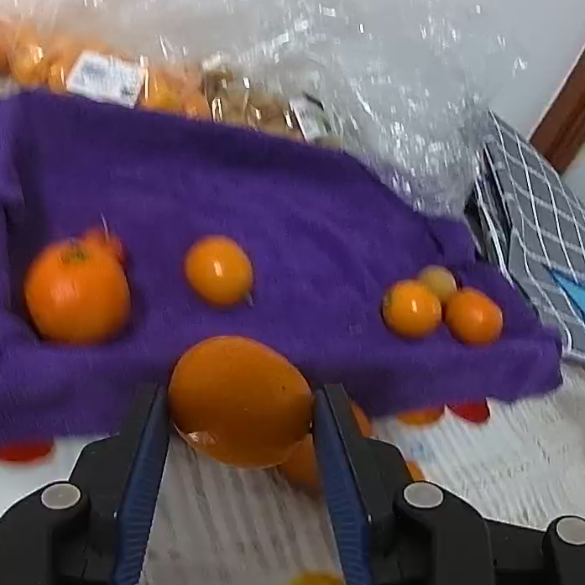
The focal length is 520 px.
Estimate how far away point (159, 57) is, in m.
0.400
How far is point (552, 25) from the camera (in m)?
0.558
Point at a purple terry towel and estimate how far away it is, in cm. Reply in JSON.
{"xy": [54, 167], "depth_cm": 28.6}
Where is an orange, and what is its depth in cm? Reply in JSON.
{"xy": [240, 402], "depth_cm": 11.1}
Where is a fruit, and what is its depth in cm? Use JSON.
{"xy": [413, 311], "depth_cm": 27.9}
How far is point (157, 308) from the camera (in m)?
0.238
